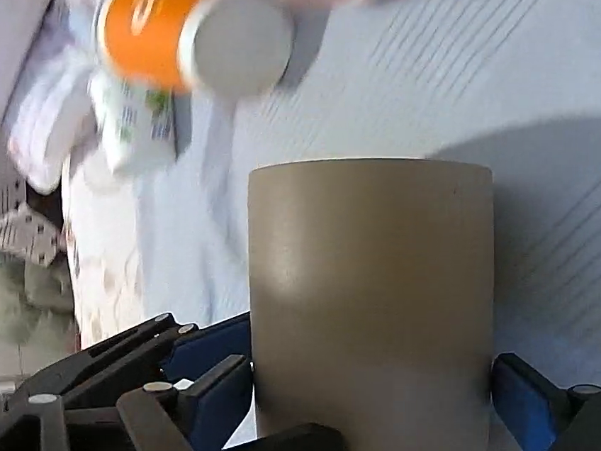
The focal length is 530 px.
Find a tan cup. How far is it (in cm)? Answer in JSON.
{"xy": [368, 257], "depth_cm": 10.7}
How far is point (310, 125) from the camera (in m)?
0.250
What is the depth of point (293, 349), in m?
0.115
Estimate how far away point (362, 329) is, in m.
0.109
